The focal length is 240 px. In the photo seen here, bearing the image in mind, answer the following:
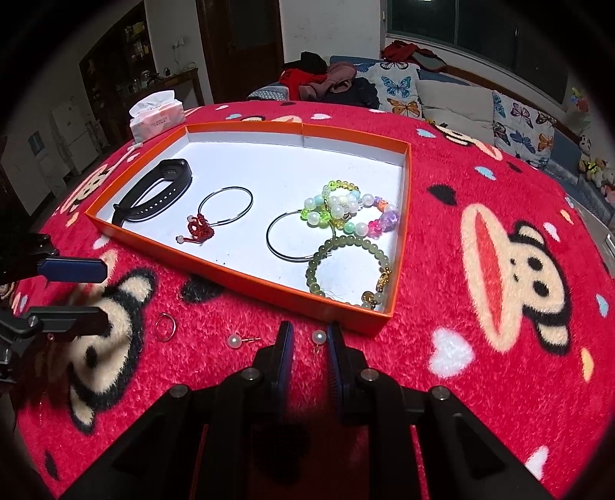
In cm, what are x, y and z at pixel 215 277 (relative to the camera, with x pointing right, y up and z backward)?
(-5.6, -0.7, -13.5)

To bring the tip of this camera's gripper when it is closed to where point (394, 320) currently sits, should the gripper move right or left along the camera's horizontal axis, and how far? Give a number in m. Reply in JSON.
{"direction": "right", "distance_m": 0.050}

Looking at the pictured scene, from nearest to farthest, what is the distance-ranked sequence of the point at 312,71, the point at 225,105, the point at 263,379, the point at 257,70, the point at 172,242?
the point at 263,379 → the point at 172,242 → the point at 225,105 → the point at 312,71 → the point at 257,70

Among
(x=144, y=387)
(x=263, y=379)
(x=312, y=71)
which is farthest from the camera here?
(x=312, y=71)

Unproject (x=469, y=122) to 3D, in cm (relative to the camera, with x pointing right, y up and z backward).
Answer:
(106.6, 94.4, -107.3)

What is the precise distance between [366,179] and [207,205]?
146 mm

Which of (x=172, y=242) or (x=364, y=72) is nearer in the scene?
(x=172, y=242)

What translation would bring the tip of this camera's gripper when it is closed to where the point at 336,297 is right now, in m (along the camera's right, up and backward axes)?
(0.015, 0.018, -0.009)

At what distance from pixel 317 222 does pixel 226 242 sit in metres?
0.068

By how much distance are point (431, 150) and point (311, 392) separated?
0.985 feet

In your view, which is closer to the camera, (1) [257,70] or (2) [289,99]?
(2) [289,99]

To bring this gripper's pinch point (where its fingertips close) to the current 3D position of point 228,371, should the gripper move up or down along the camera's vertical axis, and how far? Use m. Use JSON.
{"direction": "down", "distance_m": 0.021}

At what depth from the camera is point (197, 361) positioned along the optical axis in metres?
0.116

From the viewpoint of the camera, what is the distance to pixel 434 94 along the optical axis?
3.574ft

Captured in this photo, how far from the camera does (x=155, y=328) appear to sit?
5.00 inches

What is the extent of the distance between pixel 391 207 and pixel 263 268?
0.108 metres

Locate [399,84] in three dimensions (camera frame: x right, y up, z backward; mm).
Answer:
(604, 1201, -1137)

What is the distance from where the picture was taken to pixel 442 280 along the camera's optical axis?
0.471 feet

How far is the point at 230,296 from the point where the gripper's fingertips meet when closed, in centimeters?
5.5

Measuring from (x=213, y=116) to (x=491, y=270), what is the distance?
1.680ft

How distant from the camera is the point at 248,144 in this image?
0.258m

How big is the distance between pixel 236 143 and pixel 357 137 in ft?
0.503

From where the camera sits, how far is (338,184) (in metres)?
0.198

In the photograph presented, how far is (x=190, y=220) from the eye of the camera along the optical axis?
180 millimetres

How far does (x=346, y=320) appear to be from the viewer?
0.383 ft

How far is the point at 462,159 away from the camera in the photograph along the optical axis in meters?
0.240

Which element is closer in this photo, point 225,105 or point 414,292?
point 414,292
